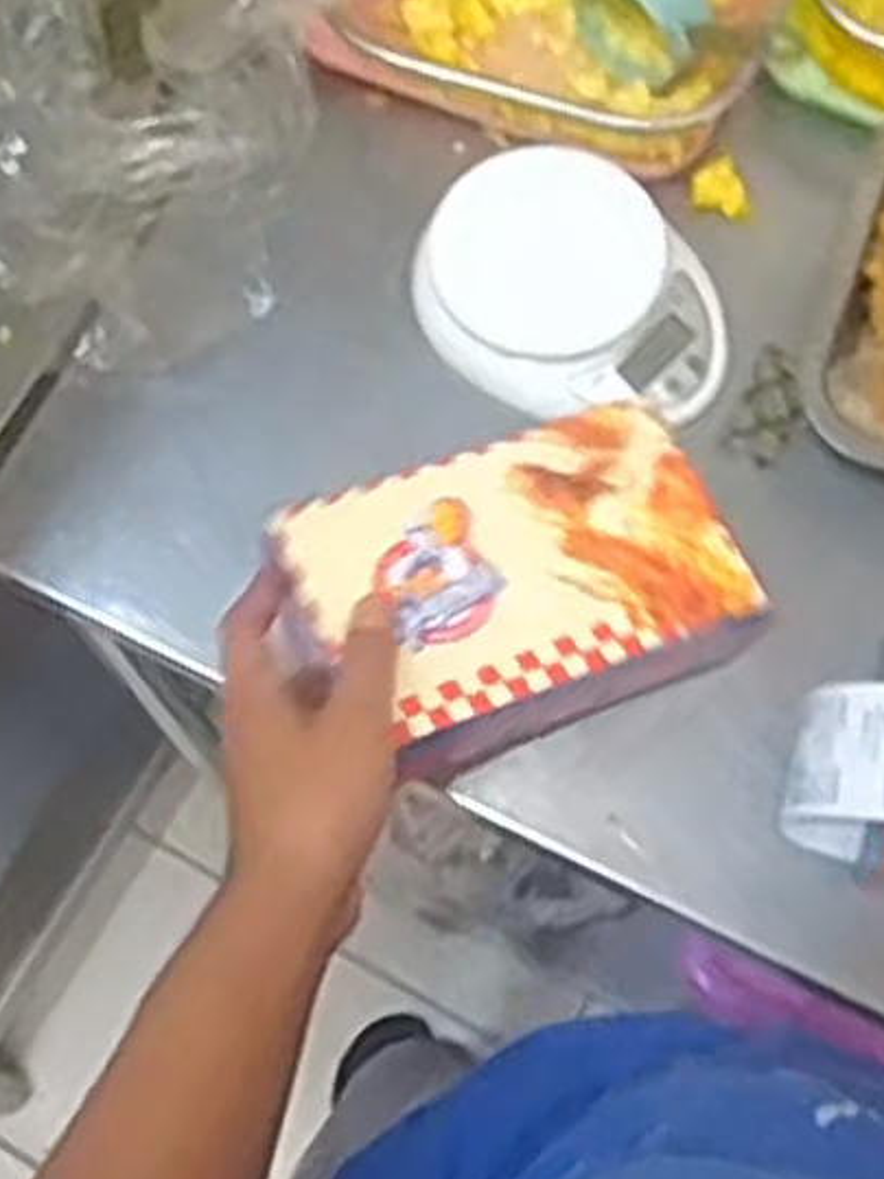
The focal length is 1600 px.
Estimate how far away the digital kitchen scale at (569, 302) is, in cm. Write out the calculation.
Edge pixels: (408, 290), (717, 290)
True size ≈ 14.4 cm
Apparent size = 717 − 408 = 309 px
Depth = focal length × true size ÷ apparent size = 1600 × 14.4 ÷ 309 = 74.6 cm
